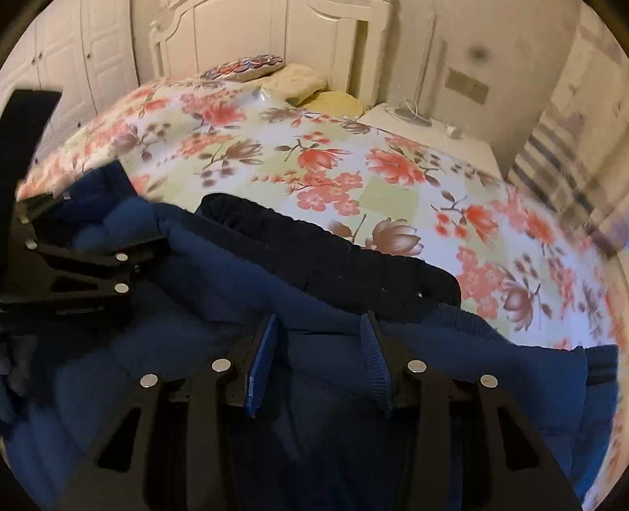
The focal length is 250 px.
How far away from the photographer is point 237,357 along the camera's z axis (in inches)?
3.17

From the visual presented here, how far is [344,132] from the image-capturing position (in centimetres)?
32.9

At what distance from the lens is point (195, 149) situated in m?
0.290

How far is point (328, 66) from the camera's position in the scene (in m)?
0.821

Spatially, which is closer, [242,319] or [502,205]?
[242,319]

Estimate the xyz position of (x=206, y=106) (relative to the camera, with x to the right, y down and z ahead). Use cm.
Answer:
(-18.7, -25.6, 33.6)

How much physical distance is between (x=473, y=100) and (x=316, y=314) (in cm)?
106.7

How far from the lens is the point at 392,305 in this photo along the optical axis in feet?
0.425

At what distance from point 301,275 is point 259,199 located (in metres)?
0.123

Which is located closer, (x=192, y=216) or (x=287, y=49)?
(x=192, y=216)

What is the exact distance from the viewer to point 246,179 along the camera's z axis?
0.249 m

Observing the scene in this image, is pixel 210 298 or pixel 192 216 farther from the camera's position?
pixel 192 216

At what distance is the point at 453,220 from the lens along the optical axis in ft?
0.754

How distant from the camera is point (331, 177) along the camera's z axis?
258 mm

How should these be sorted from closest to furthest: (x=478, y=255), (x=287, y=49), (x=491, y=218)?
(x=478, y=255) → (x=491, y=218) → (x=287, y=49)

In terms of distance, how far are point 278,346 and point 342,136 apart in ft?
0.997

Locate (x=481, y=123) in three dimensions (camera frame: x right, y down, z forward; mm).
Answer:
(682, -544, 728)

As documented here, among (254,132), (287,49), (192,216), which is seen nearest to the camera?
(192,216)

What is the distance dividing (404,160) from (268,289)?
0.855 ft

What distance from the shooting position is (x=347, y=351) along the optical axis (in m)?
0.111

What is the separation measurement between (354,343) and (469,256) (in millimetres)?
162

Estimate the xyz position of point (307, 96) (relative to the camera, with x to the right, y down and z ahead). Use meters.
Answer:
(-0.027, -0.604, 0.796)

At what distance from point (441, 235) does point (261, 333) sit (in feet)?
0.638
